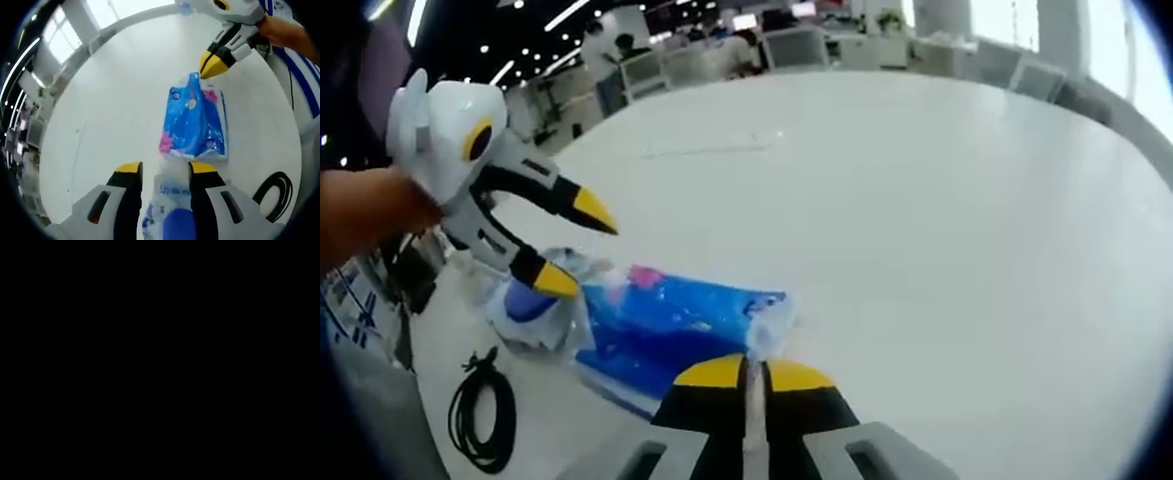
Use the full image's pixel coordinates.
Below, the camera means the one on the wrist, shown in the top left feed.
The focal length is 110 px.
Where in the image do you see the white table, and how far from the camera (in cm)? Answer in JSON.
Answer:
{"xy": [110, 115], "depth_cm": 23.7}

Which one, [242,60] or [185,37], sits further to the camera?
[185,37]

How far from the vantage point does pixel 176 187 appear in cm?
11.7

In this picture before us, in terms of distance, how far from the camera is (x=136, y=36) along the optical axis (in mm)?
551

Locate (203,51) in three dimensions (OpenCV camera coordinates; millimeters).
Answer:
(133, -216, 263)

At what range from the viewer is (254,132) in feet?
0.420

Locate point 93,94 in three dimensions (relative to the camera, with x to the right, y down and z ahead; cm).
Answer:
(-23.9, -9.0, 31.8)

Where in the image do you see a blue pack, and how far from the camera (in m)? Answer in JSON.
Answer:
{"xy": [193, 125], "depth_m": 0.137}

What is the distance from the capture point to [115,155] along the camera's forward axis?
185 mm

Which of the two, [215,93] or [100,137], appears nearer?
[215,93]

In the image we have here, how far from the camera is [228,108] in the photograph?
0.163 metres

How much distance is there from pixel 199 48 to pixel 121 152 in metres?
0.367

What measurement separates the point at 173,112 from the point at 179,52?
0.232m

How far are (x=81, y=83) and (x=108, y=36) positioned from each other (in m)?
1.878

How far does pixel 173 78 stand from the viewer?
0.765 ft

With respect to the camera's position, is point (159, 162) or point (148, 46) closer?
point (159, 162)

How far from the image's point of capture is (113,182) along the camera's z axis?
0.233ft

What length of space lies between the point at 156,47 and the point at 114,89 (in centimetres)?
24.2

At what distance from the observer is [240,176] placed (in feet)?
0.355

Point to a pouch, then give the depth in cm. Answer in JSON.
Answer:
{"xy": [168, 200], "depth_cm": 11.8}
